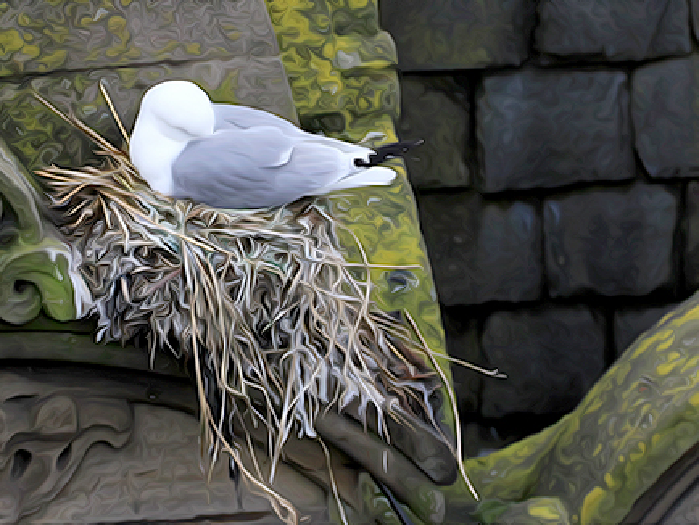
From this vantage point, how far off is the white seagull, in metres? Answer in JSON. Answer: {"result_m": 1.42}
